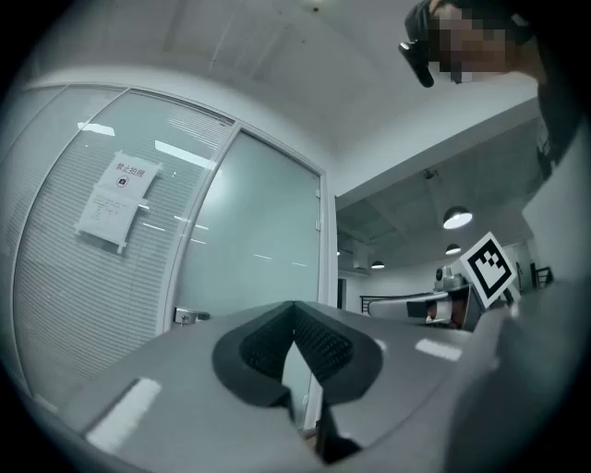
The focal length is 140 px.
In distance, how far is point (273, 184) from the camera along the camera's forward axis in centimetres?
93.3

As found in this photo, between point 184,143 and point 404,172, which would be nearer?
point 184,143

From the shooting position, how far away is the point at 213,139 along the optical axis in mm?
725

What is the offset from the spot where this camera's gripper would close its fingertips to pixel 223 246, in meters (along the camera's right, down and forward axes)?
(-0.355, 0.001, 0.536)

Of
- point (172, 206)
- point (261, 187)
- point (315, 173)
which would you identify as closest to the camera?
point (172, 206)

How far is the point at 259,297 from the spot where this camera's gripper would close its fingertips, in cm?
65.1

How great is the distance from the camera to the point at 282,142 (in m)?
1.054

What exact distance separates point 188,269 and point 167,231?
193mm

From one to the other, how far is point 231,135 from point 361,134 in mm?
1368

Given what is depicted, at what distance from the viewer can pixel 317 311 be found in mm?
91

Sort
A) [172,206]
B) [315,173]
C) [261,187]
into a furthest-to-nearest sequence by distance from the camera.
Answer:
[315,173]
[261,187]
[172,206]

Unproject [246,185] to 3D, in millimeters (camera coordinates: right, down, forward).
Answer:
(-296, -310, 807)

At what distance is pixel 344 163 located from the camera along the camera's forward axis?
1.360 metres

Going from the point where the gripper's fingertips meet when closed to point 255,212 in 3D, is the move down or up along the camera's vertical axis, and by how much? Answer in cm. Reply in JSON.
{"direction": "up", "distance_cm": 19.1}

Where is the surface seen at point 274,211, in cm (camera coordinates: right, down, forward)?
(-12.3, -15.5, 87.5)

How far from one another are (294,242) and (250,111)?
1221 mm

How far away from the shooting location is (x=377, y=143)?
1067 millimetres

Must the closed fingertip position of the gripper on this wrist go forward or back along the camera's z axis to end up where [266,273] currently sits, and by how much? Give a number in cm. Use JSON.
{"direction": "forward", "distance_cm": 62.1}

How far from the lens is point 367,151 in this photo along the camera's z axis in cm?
113.8

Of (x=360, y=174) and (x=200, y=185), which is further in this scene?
(x=360, y=174)

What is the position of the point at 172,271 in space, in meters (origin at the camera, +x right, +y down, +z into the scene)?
(-0.499, 0.147, 0.454)

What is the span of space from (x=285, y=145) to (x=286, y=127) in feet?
1.059

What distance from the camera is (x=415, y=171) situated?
2.816 ft

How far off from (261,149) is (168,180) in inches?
27.60

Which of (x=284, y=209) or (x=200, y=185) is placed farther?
(x=284, y=209)

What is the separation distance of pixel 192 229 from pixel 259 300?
1.574 feet

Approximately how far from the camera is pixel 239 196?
2.509 feet
